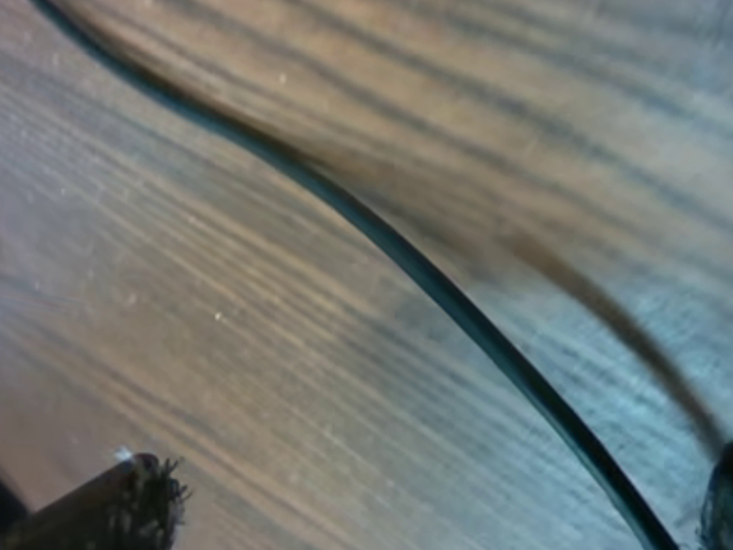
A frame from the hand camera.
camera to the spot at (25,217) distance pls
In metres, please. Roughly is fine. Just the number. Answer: 0.22
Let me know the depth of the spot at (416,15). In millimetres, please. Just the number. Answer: 94
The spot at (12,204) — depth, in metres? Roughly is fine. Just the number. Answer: 0.23
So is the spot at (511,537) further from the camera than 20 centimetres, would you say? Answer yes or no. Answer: No
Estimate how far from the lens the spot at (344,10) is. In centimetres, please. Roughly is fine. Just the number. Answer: 10
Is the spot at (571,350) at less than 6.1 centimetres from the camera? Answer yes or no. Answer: No
